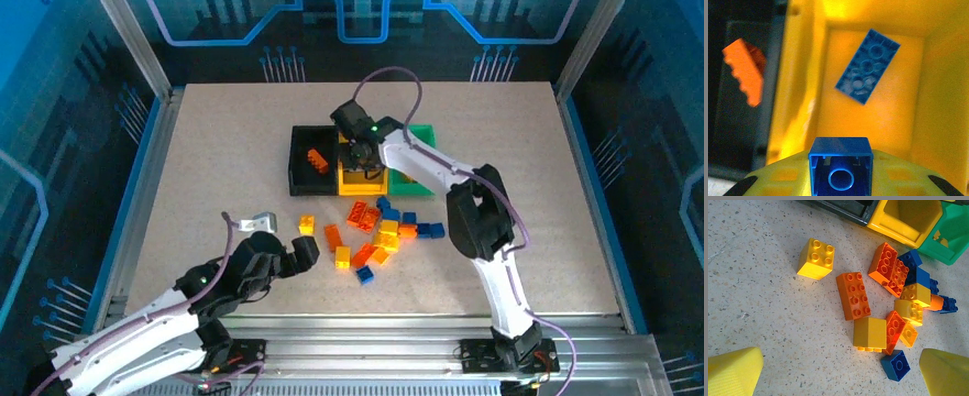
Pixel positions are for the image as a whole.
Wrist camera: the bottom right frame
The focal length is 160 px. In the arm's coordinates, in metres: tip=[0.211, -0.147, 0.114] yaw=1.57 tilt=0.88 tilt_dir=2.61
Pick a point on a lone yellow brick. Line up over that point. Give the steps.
Lone yellow brick: pixel (815, 258)
Spot straight below the gripper: (792, 348)
Gap right in the image: about 0.007 m
Gap up in the image: about 0.094 m
Image right, in the arm's axes = (cos(yaw), sin(yaw)) = (cos(1.57), sin(1.57)) = (0.001, 1.000)
Image up, in the arm's axes = (-sin(yaw), cos(yaw)) = (-1.000, 0.001)
Move = gap right * image right + gap up * image up = 0.007 * (0.001, 1.000) + 0.094 * (-1.000, 0.001) = (-0.094, 0.007) m
Goal = tip + move = (0.211, -0.147) + (-0.094, 0.007) = (0.117, -0.140) m
Length of the move = sqrt((-0.094)^2 + 0.007^2) = 0.094 m
Already lined up (within 0.02 m)? 0.094 >= 0.02, so no
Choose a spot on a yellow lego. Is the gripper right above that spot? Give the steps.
Yellow lego: pixel (870, 333)
Spot straight below the gripper: (792, 348)
Gap right in the image: about 0.087 m
Gap up in the image: about 0.017 m
Image right, in the arm's axes = (cos(yaw), sin(yaw)) = (cos(1.57), sin(1.57)) = (0.001, 1.000)
Image up, in the arm's axes = (-sin(yaw), cos(yaw)) = (-1.000, 0.001)
Move = gap right * image right + gap up * image up = 0.087 * (0.001, 1.000) + 0.017 * (-1.000, 0.001) = (-0.017, 0.087) m
Goal = tip + move = (0.211, -0.147) + (-0.017, 0.087) = (0.194, -0.060) m
Length of the move = sqrt((-0.017)^2 + 0.087^2) = 0.089 m
Lined up (within 0.02 m)? 0.089 >= 0.02, so no
